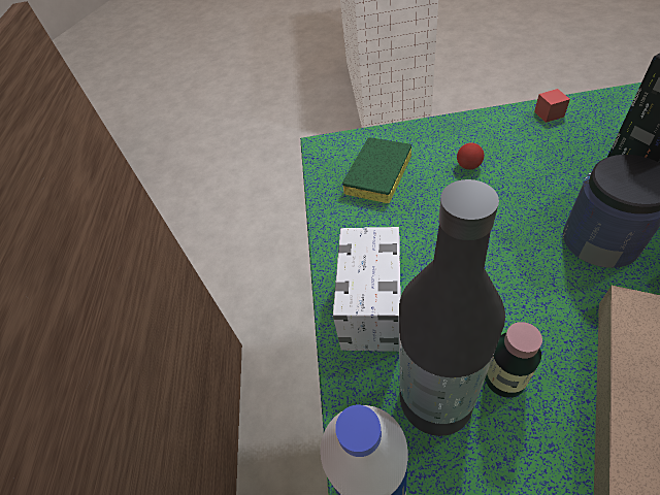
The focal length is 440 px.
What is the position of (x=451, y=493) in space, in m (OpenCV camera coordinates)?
(0.114, 0.231, 0.412)

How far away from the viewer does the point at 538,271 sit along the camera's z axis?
1.801 feet

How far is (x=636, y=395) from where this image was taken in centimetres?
40.7

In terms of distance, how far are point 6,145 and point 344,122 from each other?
1.653m

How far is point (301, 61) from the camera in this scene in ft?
7.991

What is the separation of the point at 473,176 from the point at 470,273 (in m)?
0.442

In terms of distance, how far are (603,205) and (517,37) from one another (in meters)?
2.213

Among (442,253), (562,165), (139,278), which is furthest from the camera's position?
(139,278)

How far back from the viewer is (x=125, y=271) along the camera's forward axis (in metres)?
0.735

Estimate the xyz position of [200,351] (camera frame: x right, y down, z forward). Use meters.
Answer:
(-0.300, 0.240, 1.019)

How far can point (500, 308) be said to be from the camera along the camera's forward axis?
306 mm

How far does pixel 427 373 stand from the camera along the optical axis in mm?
336

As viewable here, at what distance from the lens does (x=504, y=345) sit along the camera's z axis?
41.0cm

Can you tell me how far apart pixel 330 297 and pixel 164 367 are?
43.6 centimetres

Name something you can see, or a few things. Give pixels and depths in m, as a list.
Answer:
- jar (615, 211): 0.475 m
- sponge (377, 169): 0.668 m
- box (368, 289): 0.467 m
- cube (552, 105): 0.700 m

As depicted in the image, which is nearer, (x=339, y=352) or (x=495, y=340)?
(x=495, y=340)

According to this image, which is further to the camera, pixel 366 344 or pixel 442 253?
pixel 366 344

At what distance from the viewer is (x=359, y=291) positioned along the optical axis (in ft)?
1.533
